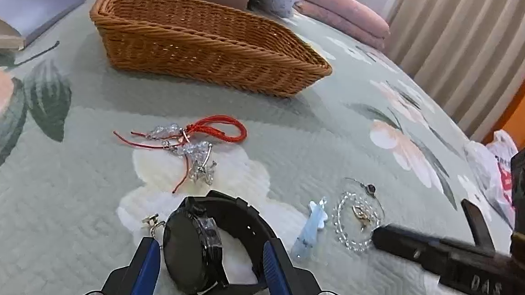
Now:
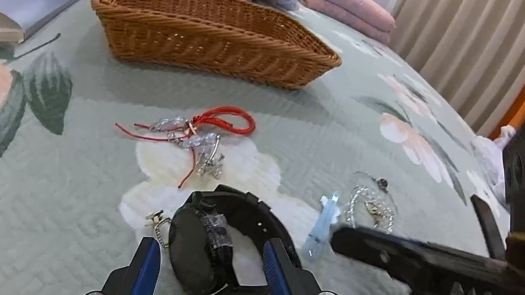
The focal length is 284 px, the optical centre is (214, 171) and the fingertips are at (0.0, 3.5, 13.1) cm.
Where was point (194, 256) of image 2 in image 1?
[188, 257]
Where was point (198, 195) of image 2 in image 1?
[191, 200]
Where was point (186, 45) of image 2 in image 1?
[181, 55]
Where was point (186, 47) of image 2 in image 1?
[180, 57]
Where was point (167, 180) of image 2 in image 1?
[162, 185]
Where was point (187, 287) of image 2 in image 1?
[181, 286]
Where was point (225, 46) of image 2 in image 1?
[219, 57]
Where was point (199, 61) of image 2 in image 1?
[193, 71]
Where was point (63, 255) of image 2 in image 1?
[64, 255]
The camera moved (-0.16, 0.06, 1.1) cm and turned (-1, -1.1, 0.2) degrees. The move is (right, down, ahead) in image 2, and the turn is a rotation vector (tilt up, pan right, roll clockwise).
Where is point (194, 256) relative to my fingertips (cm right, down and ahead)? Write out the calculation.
Match in image 1: (188, 257)
Lens distortion: small
Corrected for the turn = (188, 257) rotated by (1, 1.1, -0.2) degrees = (194, 252)
Parallax in y = 252 - 256 = -4 px, too small to triangulate
Depth by eye ≈ 12.4 cm
Right of the camera ≈ -0.9 cm
Down from the camera ≈ 3.9 cm
Offset = (right, down, depth) - fingertips = (-0.9, 3.9, 12.4) - (0.0, 3.5, 13.1) = (-0.9, 0.4, -0.7) cm
Between the fingers? yes
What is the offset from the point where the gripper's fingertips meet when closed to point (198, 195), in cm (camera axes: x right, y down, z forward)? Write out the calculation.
Match in image 1: (191, 200)
Lens distortion: small
Corrected for the turn = (191, 200) rotated by (1, 1.1, -0.2) degrees = (197, 195)
Parallax in x = 197 - 198 = -1 px, too small to triangulate
Depth by eye ≈ 13.9 cm
Right of the camera = (x - centre x) × depth / focal length = (198 - 214) × 13.9 / 284 = -0.8 cm
Down from the camera = (y - centre y) × depth / focal length = (195 - 171) × 13.9 / 284 = 1.2 cm
Offset = (right, down, depth) - fingertips = (-0.8, 1.2, 13.9) - (0.0, 3.5, 13.1) = (-0.8, -2.3, 0.8) cm
Between the fingers? no
